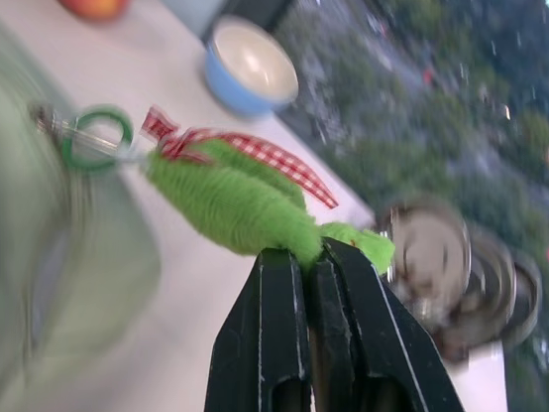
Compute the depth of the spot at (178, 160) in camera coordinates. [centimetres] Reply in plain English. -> Somewhere near 11.8 cm.
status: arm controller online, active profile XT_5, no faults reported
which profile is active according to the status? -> the active profile is XT_5.
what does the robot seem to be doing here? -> picking up or moving a plush keychain
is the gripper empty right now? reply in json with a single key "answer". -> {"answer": "no"}
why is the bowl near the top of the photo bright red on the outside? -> the bowl is actually blue on the outside, not red.
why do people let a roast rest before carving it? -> resting helps the meat hold on to more of its juices when it's cut.
